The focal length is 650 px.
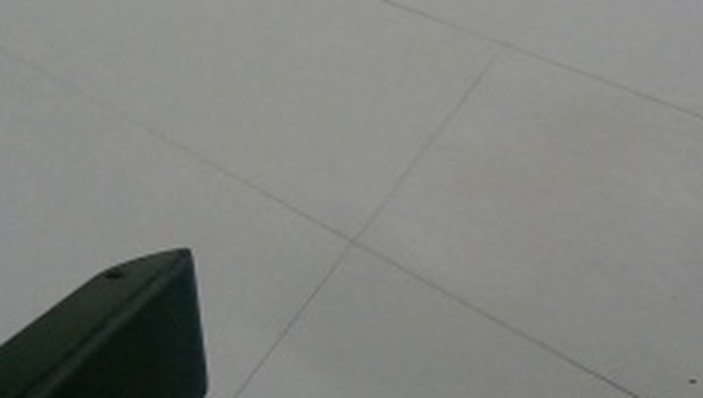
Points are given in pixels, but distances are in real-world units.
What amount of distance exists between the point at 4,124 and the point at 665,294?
0.824 ft

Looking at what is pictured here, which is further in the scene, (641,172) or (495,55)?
(495,55)

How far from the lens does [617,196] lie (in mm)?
192

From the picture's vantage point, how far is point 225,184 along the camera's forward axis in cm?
23.3

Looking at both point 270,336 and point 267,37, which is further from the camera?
point 267,37

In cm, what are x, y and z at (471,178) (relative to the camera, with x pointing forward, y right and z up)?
(20.9, 3.9, 0.7)

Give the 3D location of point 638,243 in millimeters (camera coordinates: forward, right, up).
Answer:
(182, 85, -13)

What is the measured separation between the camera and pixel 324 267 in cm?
20.5

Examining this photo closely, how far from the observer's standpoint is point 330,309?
7.77 inches

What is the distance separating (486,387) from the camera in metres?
0.17

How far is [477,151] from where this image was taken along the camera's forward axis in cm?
21.4

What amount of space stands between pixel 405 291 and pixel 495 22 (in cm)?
11.2

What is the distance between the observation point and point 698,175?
18.8cm

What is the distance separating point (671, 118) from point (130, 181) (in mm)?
187

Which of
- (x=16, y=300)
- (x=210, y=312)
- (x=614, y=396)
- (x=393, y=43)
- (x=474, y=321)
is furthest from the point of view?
(x=393, y=43)

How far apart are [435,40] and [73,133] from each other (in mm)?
141

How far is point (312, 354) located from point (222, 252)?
0.05m

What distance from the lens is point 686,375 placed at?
159 mm

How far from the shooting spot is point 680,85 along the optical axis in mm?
207

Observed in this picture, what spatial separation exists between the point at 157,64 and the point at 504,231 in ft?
0.52

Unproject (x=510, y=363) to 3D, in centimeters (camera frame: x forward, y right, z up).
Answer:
(17.4, 4.4, -4.5)

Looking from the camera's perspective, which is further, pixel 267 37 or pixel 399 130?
pixel 267 37

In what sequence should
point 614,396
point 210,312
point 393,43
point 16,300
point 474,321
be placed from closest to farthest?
point 614,396, point 474,321, point 210,312, point 16,300, point 393,43
